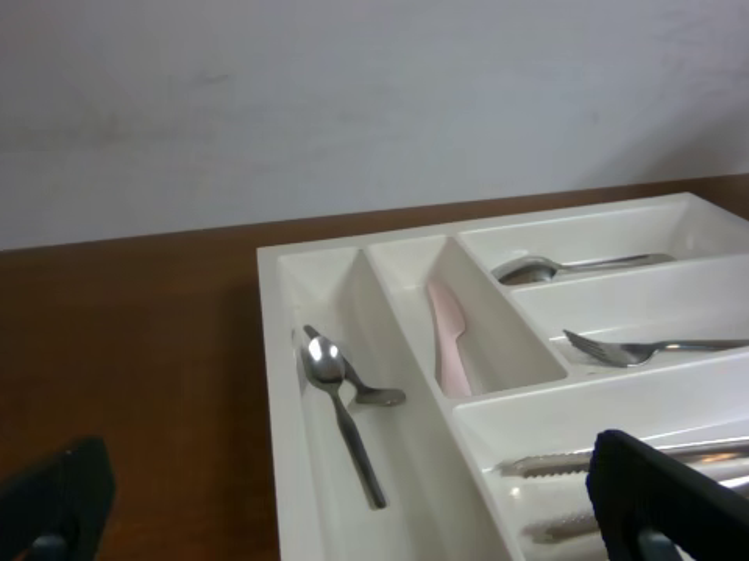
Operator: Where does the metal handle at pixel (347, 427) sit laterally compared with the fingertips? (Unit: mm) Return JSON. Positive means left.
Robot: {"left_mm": 4}
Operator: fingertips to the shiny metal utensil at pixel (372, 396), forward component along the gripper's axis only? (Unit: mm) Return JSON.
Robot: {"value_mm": 205}
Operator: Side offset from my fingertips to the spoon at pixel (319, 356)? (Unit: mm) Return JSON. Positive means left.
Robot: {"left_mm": 25}
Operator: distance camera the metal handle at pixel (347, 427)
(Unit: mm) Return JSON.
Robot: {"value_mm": 327}
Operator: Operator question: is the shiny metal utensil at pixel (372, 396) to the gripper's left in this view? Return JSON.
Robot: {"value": false}
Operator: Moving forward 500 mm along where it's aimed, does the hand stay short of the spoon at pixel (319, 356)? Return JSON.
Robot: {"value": false}
